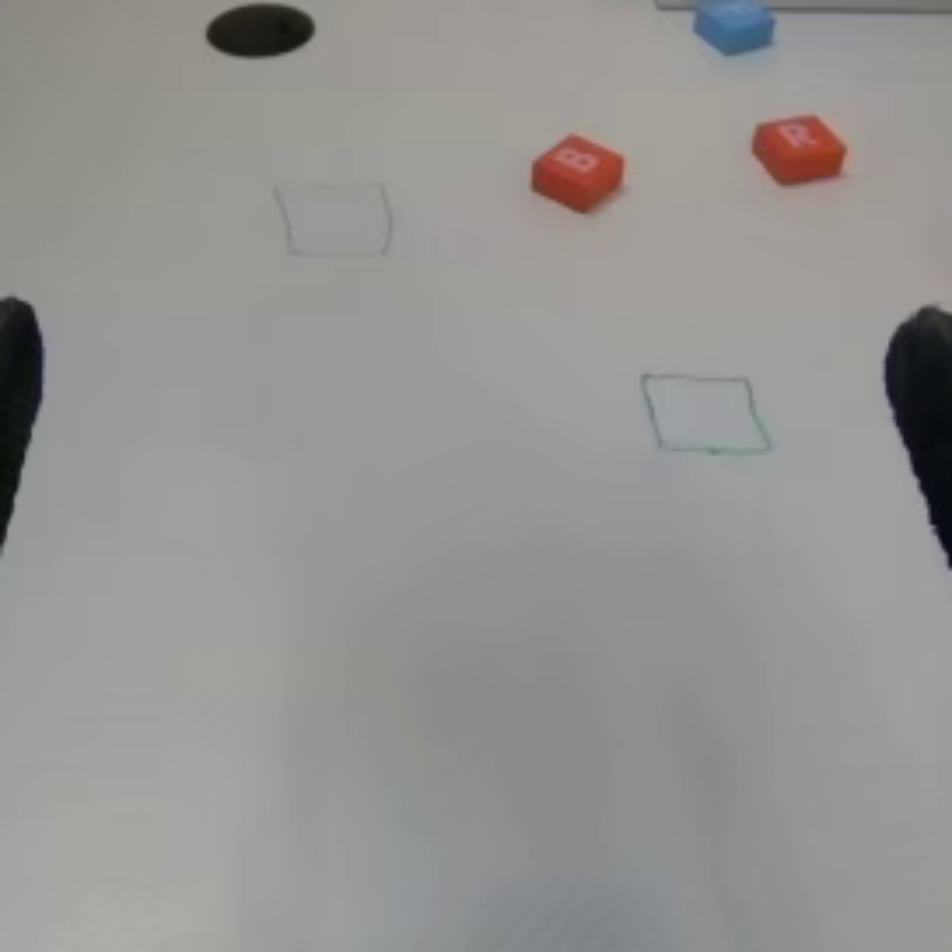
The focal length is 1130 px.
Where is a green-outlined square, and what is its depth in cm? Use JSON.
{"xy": [705, 418], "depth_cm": 41.5}
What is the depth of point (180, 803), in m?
0.32
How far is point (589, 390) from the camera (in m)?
0.42
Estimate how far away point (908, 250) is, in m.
0.48
